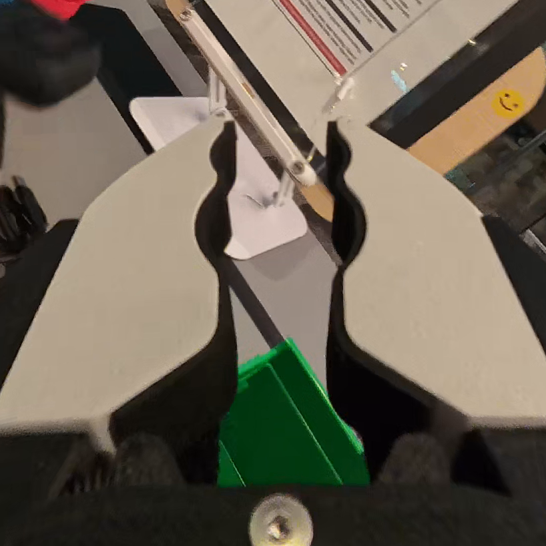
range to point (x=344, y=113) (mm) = 458
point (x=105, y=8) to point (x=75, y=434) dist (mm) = 723
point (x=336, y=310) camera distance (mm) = 81
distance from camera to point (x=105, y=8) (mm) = 654
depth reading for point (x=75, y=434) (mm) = 69
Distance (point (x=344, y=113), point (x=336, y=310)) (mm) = 411
